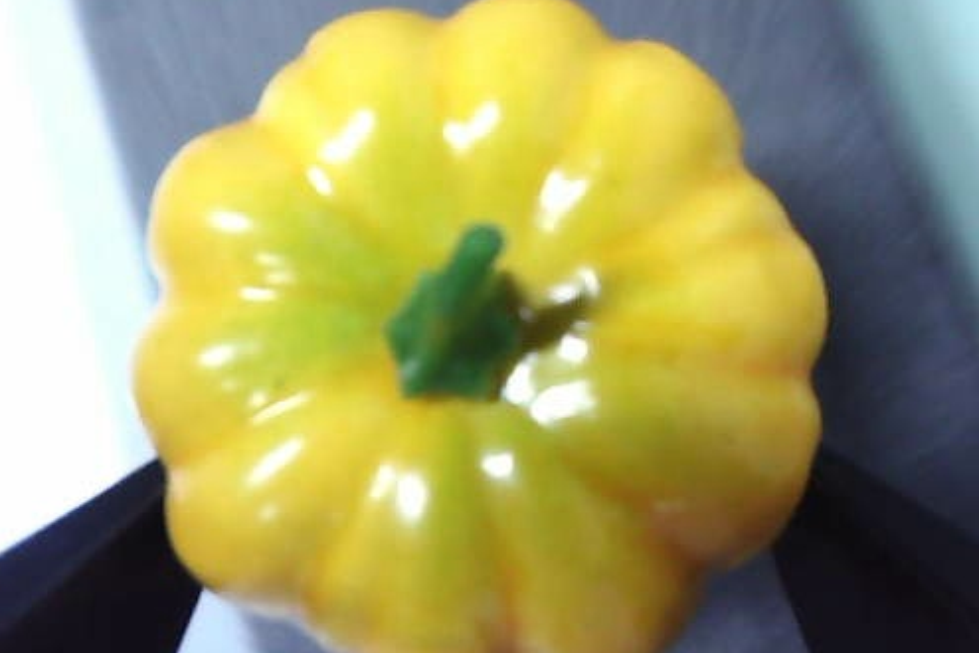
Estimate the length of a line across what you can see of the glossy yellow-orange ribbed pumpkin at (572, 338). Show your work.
Physical size ≈ 7.6 cm
Edge pixels: (136, 376), (825, 316)
Size in pixels = √((825 − 136)² + (376 − 316)²) = 692 px
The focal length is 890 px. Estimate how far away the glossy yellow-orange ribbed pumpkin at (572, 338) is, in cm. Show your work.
Distance = focal length × physical size / size in pixels = 890 × 7.6 / 692 = 9.8 cm
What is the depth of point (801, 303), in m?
0.096
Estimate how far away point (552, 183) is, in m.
0.098
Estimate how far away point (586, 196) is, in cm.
9.6
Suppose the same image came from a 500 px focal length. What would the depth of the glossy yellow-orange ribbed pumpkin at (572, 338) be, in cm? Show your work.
Distance = focal length × physical size / size in pixels = 500 × 7.6 / 692 = 5.5 cm
